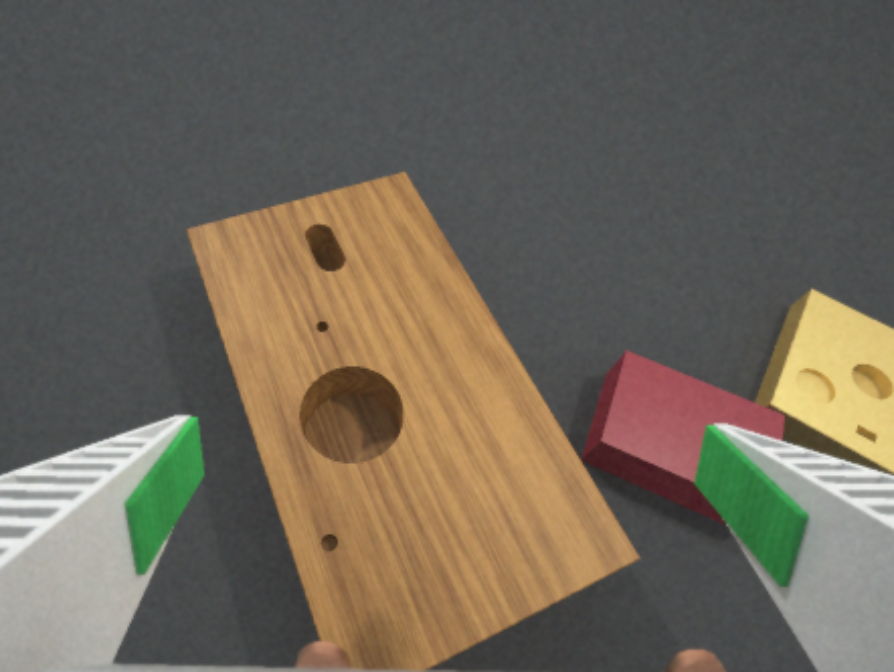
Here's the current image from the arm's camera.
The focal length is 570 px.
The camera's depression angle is 58°.
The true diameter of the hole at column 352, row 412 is 4 centimetres.
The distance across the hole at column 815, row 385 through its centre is 2 centimetres.
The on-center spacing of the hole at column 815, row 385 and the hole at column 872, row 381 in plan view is 3 centimetres.
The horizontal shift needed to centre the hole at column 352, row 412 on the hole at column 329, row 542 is 5 centimetres.
